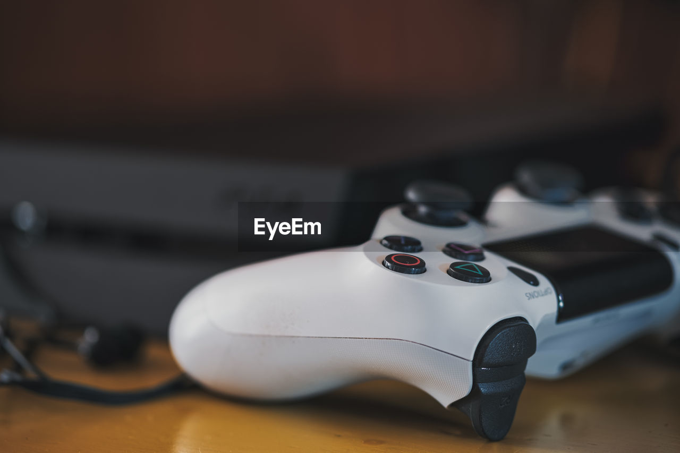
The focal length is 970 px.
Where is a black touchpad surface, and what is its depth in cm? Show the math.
Position in the image: (590, 267)
Endpoints: (483, 246), (672, 281)
Apparent size = √((672 - 483)² + (281 - 246)²) = 192 px
Actual size ≈ 5.5 cm
Depth = focal length · actual size / apparent size = 970 · 5.5 / 192 = 27.8 cm
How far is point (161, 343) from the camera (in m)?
0.320
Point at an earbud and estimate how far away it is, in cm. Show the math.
Position in the image: (109, 344)
Endpoints: (76, 348), (143, 341)
Apparent size = √((143 - 76)² + (348 - 341)²) = 67 px
Actual size ≈ 2.1 cm
Depth = focal length · actual size / apparent size = 970 · 2.1 / 67 = 30.4 cm
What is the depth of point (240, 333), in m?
0.256
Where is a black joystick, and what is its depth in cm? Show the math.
Position in the image: (436, 203)
Endpoints: (405, 196), (468, 208)
Apparent size = √((468 - 405)² + (208 - 196)²) = 64 px
Actual size ≈ 1.9 cm
Depth = focal length · actual size / apparent size = 970 · 1.9 / 64 = 28.8 cm
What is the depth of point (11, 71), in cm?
37.7
